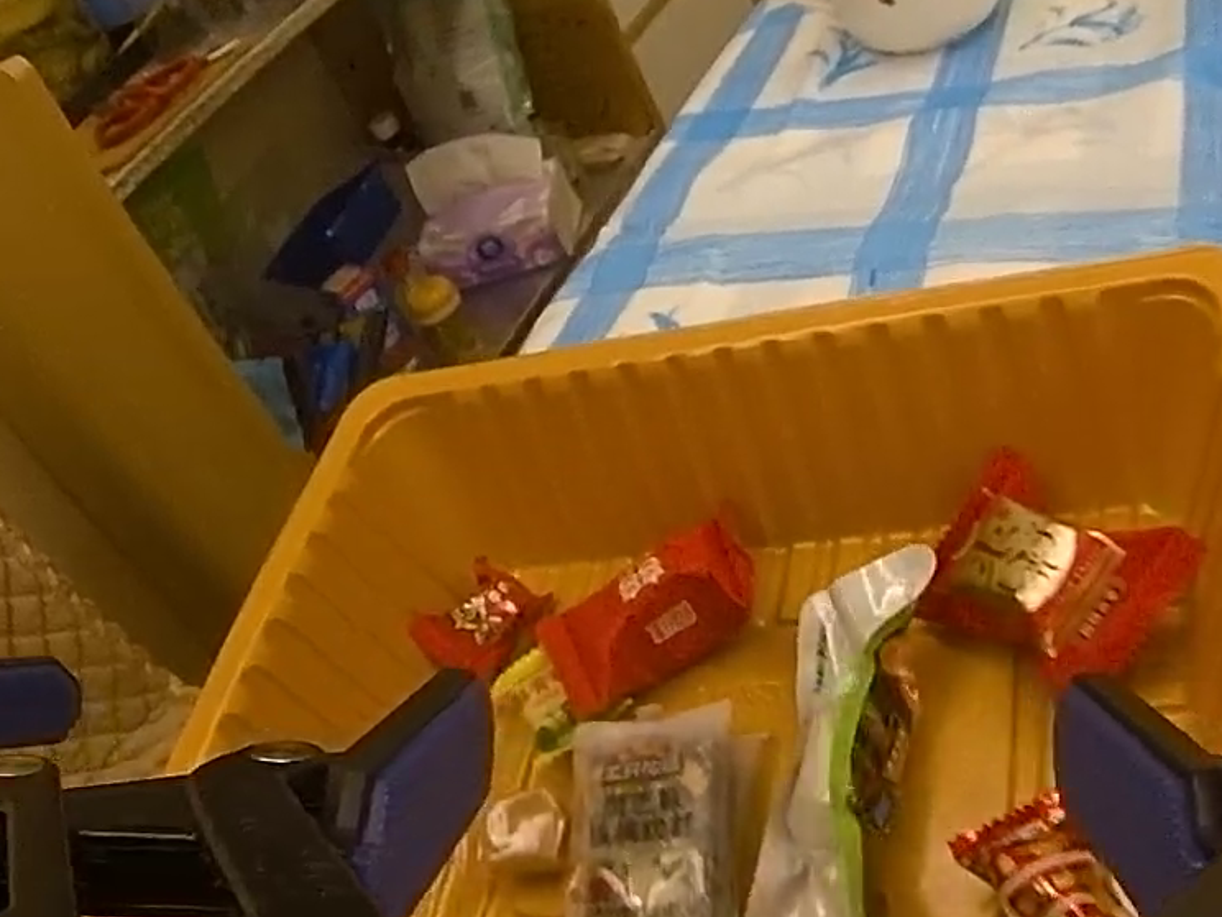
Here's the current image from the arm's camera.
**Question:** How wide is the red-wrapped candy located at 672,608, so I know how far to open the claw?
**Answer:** 1.2 inches

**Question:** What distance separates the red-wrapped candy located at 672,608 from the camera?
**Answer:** 13.0 inches

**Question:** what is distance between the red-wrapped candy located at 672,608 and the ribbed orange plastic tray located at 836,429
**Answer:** 2.6 inches

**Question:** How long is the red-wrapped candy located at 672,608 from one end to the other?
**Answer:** 2.5 inches

